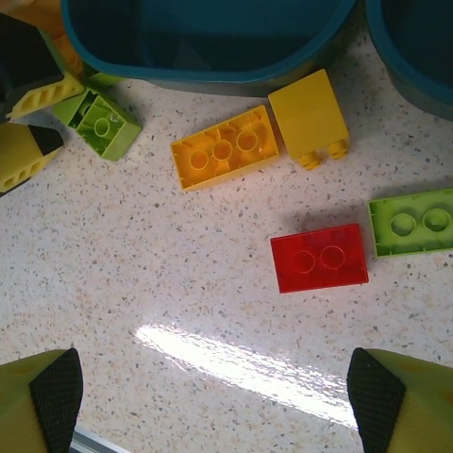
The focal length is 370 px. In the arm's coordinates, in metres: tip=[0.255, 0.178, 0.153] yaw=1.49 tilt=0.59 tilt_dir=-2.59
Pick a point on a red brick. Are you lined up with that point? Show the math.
Red brick: at (321, 258)
Where the gripper would land: (294, 293)
Gap right in the picture ≈ 0.014 m
Gap up in the picture ≈ 0.019 m
Picture right, in the arm's axes = (cos(yaw), sin(yaw)) = (cos(1.49), sin(1.49)) = (0.081, 0.997)
Picture up, in the arm's axes = (-sin(yaw), cos(yaw)) = (-0.997, 0.081)
Move = gap right · picture right + gap up · picture up = 0.014 · (0.081, 0.997) + 0.019 · (-0.997, 0.081) = (-0.018, 0.015) m
Target = tip + move = (0.255, 0.178) + (-0.018, 0.015) = (0.237, 0.193) m
Length of the move = √((-0.018)² + 0.015²) = 0.023 m
Lined up (within 0.02 m)? 0.023 ≥ 0.02, so no
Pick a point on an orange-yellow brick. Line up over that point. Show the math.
Orange-yellow brick: at (222, 147)
Where the gripper would land: (294, 293)
Gap right in the picture ≈ -0.042 m
Gap up in the picture ≈ 0.085 m
Picture right, in the arm's axes = (cos(yaw), sin(yaw)) = (cos(1.49), sin(1.49)) = (0.081, 0.997)
Picture up, in the arm's axes = (-sin(yaw), cos(yaw)) = (-0.997, 0.081)
Move = gap right · picture right + gap up · picture up = -0.042 · (0.081, 0.997) + 0.085 · (-0.997, 0.081) = (-0.088, -0.035) m
Target = tip + move = (0.255, 0.178) + (-0.088, -0.035) = (0.167, 0.143) m
Length of the move = √((-0.088)² + (-0.035)²) = 0.095 m
Lined up already (within 0.02 m)? 0.095 ≥ 0.02, so no
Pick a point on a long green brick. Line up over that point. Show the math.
Long green brick: at (439, 220)
Where the gripper would land: (294, 293)
Gap right in the picture ≈ 0.073 m
Gap up in the picture ≈ 0.039 m
Picture right, in the arm's axes = (cos(yaw), sin(yaw)) = (cos(1.49), sin(1.49)) = (0.081, 0.997)
Picture up, in the arm's axes = (-sin(yaw), cos(yaw)) = (-0.997, 0.081)
Move = gap right · picture right + gap up · picture up = 0.073 · (0.081, 0.997) + 0.039 · (-0.997, 0.081) = (-0.033, 0.076) m
Target = tip + move = (0.255, 0.178) + (-0.033, 0.076) = (0.222, 0.254) m
Length of the move = √((-0.033)² + 0.076²) = 0.083 m
Lined up already (within 0.02 m)? 0.083 ≥ 0.02, so no
